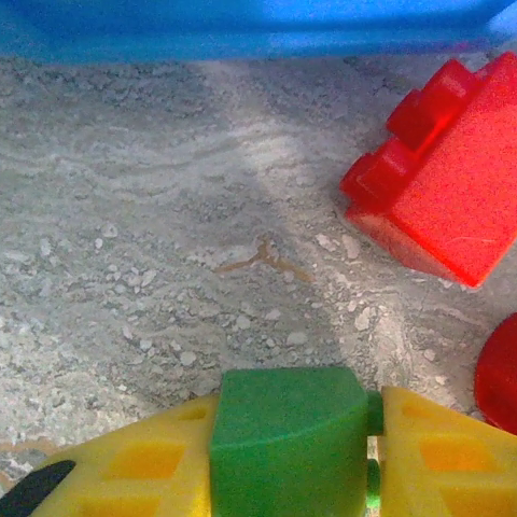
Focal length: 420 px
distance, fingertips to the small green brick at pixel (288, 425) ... 1.0 inches
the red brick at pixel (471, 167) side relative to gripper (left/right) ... right
